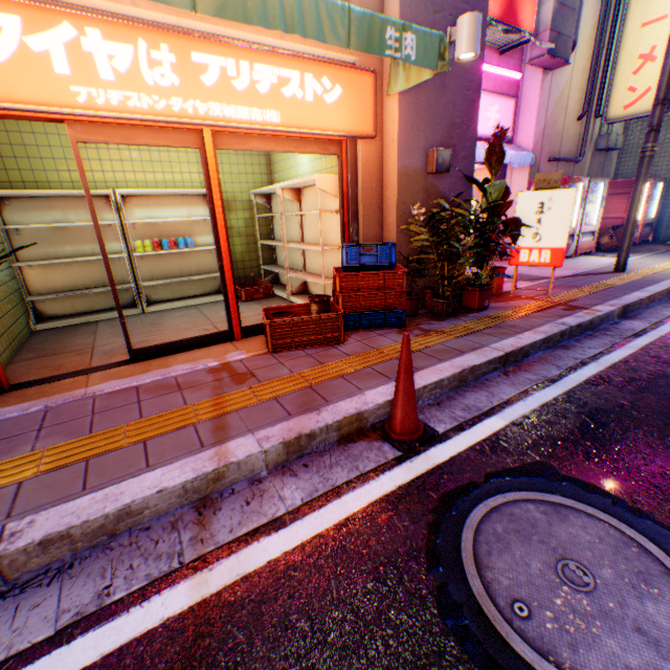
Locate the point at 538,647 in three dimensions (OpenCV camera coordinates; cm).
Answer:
(83, 128, 137)

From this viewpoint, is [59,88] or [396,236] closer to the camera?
[59,88]

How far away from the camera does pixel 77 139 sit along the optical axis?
10.2ft

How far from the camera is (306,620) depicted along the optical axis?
150 centimetres

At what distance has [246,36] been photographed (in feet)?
11.4

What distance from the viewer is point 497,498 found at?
208cm

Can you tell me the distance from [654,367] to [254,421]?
13.7 feet

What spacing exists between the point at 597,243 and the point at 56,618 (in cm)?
1393

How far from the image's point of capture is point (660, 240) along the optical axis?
11945 mm

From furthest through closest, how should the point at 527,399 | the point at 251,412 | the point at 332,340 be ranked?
the point at 332,340 → the point at 527,399 → the point at 251,412

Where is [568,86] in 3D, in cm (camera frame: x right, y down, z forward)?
(617, -656, 884)

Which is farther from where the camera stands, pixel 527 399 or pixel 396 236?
pixel 396 236

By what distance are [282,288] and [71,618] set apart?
589cm

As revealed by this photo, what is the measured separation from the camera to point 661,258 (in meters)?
8.85

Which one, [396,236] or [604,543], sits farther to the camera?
[396,236]

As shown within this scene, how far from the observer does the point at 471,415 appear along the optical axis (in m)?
2.91

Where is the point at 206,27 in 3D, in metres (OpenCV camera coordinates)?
(-1.26, -3.03, 3.30)

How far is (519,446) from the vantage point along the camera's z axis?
2.52 m

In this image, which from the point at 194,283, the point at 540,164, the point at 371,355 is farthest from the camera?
the point at 540,164

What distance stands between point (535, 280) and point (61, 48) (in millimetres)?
7822

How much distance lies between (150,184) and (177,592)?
6263mm

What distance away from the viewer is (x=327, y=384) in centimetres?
312

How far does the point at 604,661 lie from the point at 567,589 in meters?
0.27
